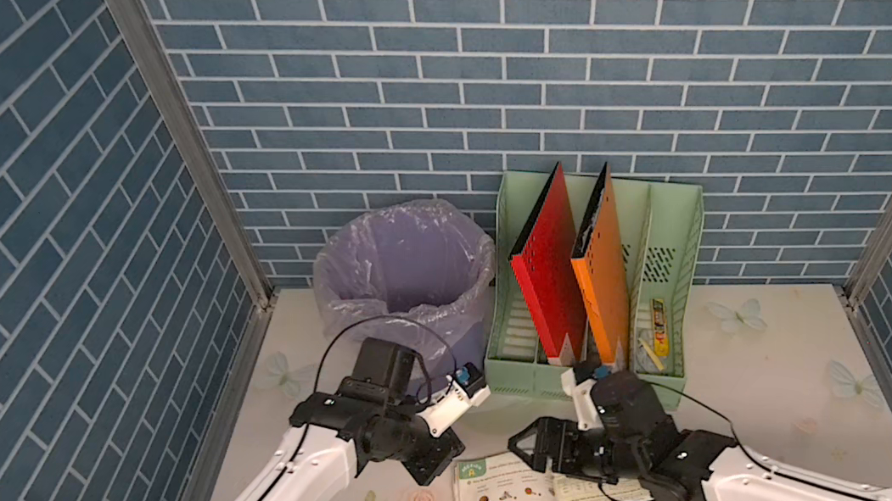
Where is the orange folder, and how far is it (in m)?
(598, 263), 0.890 m
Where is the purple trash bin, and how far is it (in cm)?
(418, 271), 101.3 cm
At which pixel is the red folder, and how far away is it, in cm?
(547, 264), 87.3 cm
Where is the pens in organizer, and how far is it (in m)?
(659, 308), 1.190 m
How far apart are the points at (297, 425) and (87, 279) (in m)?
0.429
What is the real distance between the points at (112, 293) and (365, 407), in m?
0.468
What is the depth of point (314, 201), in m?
1.110
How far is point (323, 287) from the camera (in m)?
0.855
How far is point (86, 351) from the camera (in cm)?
77.8
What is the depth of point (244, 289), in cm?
121.9
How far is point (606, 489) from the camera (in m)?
0.733
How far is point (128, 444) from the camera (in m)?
0.864
